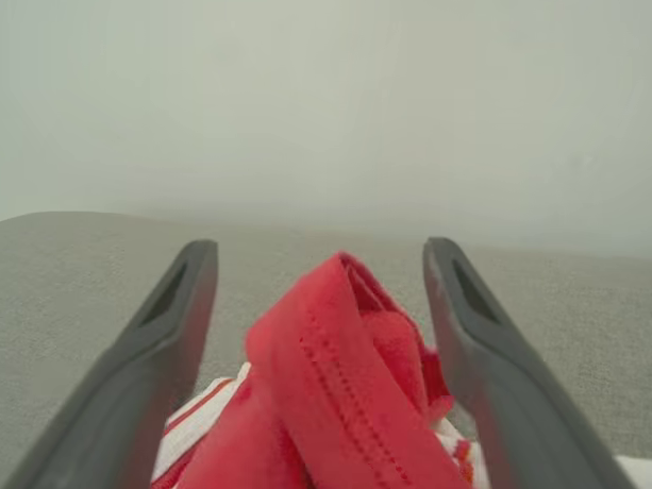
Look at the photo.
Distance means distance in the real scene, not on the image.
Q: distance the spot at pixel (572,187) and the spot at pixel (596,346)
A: Measured in 3D, the distance from the spot at pixel (572,187) to the spot at pixel (596,346) is 225mm.
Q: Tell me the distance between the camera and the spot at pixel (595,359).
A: The distance from the camera to the spot at pixel (595,359) is 240mm.
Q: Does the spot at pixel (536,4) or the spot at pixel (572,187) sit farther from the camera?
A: Measured from the camera, the farther of the spot at pixel (536,4) and the spot at pixel (572,187) is the spot at pixel (572,187).
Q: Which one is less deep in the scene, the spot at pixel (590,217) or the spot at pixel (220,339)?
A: Between the spot at pixel (590,217) and the spot at pixel (220,339), the one that comes first in depth is the spot at pixel (220,339).
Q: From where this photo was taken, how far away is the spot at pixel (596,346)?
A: Seen from the camera, the spot at pixel (596,346) lies at a depth of 246mm.
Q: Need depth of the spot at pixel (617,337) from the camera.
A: The spot at pixel (617,337) appears at a camera distance of 250mm.
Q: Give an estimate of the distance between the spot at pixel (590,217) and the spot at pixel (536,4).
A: The spot at pixel (536,4) lies at a distance from the spot at pixel (590,217) of about 187mm.
